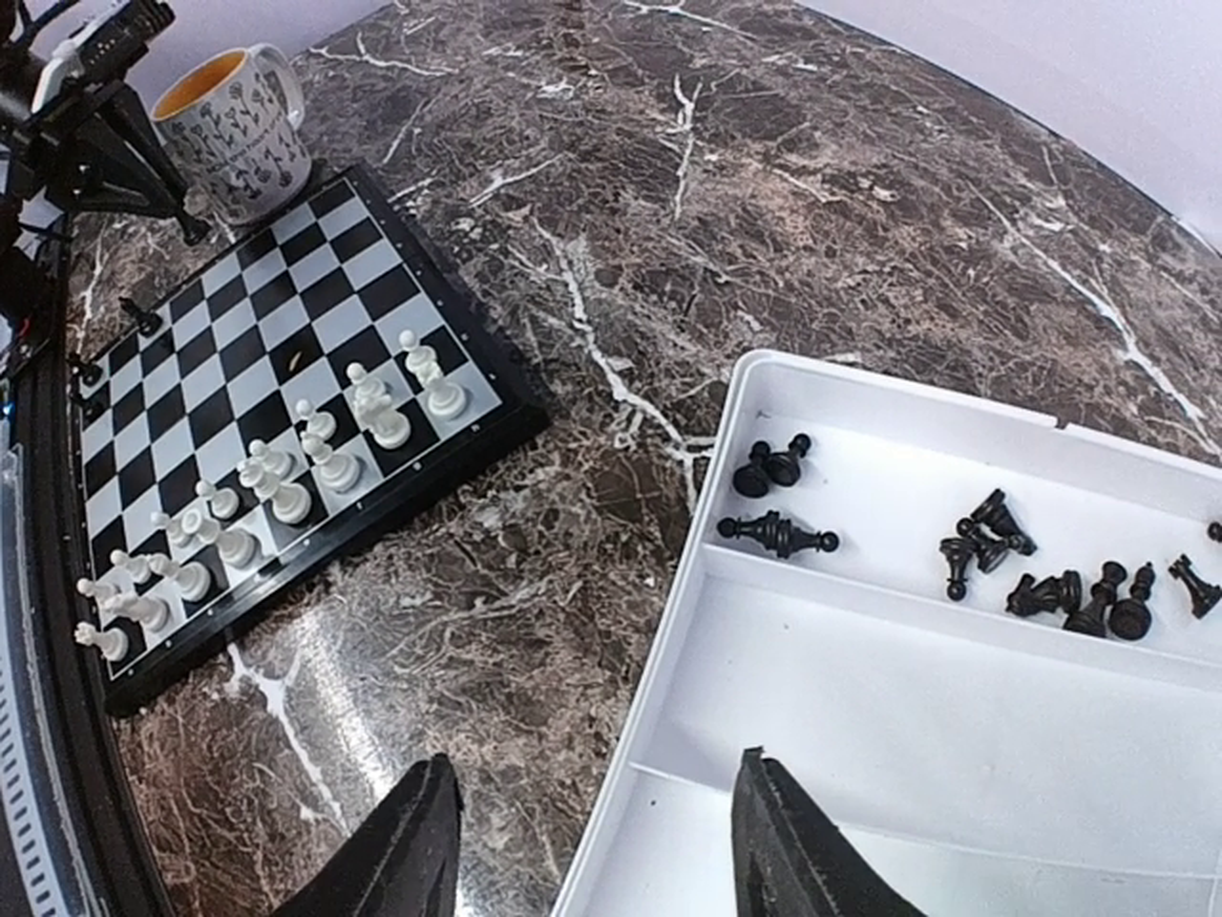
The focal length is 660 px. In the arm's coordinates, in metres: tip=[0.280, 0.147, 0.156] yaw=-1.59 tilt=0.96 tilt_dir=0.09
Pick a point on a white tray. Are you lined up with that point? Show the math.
White tray: at (1012, 765)
Where the gripper would land if lowered straight down: (659, 789)
Offset right in the picture ≈ 0.135 m
Offset up in the picture ≈ -0.007 m (as if seen from straight overhead; perspective puts the point's pixel above the landing spot)
Picture right, in the arm's axes = (cos(yaw), sin(yaw)) = (cos(-1.59), sin(-1.59)) = (-0.019, -1.000)
Picture up, in the arm's axes = (-sin(yaw), cos(yaw)) = (1.000, -0.019)
Move = offset right × picture right + offset up × picture up = 0.135 × (-0.019, -1.000) + (-0.007) × (1.000, -0.019) = (-0.010, -0.135) m
Goal = tip + move = (0.280, 0.147) + (-0.010, -0.135) = (0.270, 0.012) m
Length of the move = √((-0.010)² + (-0.135)²) = 0.135 m
Lined up (within 0.02 m)? 0.135 ≥ 0.02, so no
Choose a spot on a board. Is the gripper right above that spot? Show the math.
Board: at (316, 295)
Where the gripper would land if lowered straight down: (659, 789)
Offset right in the picture ≈ -0.189 m
Offset up in the picture ≈ 0.260 m
Picture right, in the arm's axes = (cos(yaw), sin(yaw)) = (cos(-1.59), sin(-1.59)) = (-0.019, -1.000)
Picture up, in the arm's axes = (-sin(yaw), cos(yaw)) = (1.000, -0.019)
Move = offset right × picture right + offset up × picture up = -0.189 × (-0.019, -1.000) + 0.260 × (1.000, -0.019) = (0.264, 0.184) m
Goal = tip + move = (0.280, 0.147) + (0.264, 0.184) = (0.544, 0.331) m
Length of the move = √(0.264² + 0.184²) = 0.322 m
Lined up (within 0.02 m)? 0.322 ≥ 0.02, so no
